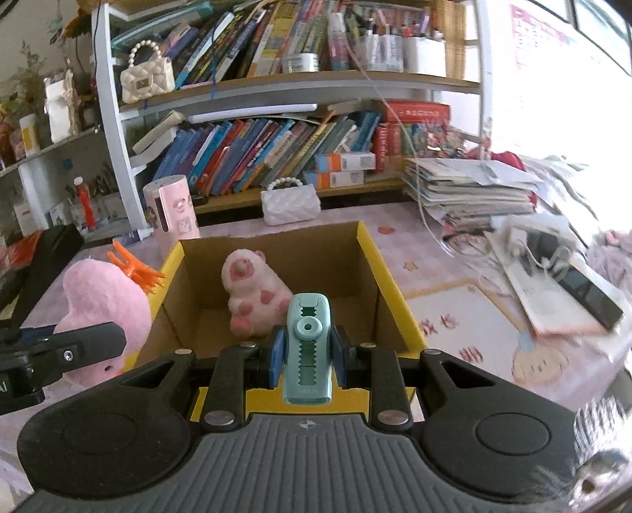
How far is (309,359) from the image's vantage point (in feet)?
0.388

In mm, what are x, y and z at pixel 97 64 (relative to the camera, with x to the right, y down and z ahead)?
(-462, -439, 415)

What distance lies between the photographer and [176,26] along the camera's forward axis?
469mm

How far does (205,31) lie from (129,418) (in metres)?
0.755

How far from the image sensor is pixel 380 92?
2.551 feet

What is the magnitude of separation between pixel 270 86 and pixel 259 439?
734mm

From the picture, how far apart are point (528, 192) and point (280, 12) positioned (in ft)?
2.313

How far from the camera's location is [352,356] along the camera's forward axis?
95mm

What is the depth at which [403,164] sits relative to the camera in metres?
0.712

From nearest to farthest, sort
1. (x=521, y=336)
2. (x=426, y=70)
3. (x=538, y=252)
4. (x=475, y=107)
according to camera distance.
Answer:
(x=521, y=336), (x=538, y=252), (x=426, y=70), (x=475, y=107)

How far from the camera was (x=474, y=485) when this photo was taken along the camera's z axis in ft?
0.111

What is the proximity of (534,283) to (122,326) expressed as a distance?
53.6 centimetres

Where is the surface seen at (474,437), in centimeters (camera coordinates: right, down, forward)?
(3.5, 3.6, 4.6)

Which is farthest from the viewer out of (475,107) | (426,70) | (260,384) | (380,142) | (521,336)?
(475,107)

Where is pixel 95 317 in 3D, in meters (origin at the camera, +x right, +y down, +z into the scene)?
(-0.112, 0.029, 0.126)

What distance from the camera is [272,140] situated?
26.93 inches

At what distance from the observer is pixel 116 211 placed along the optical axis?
29.98 inches

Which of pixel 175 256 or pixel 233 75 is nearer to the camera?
pixel 175 256

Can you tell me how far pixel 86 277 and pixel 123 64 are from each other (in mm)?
677

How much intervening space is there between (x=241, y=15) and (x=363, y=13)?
0.288 metres

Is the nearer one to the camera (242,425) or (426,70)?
(242,425)

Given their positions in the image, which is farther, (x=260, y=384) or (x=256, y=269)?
(x=256, y=269)

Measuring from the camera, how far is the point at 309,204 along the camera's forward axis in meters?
0.624
